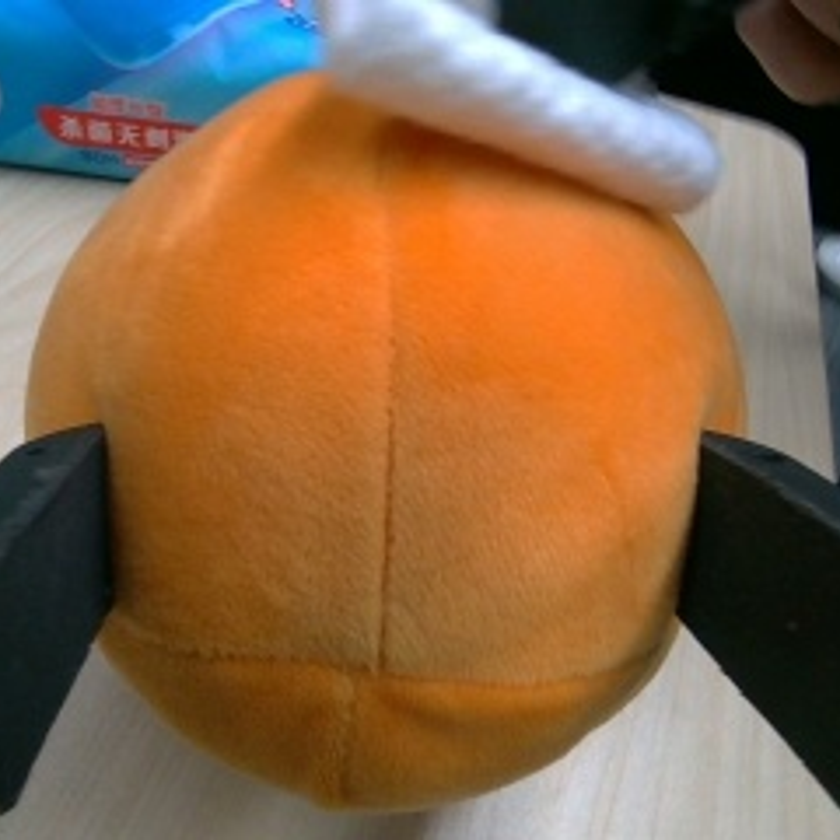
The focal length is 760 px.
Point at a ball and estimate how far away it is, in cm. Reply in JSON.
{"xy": [386, 435], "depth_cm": 7.2}
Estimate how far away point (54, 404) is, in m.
0.09
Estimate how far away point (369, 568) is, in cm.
7.3
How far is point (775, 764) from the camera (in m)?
0.17
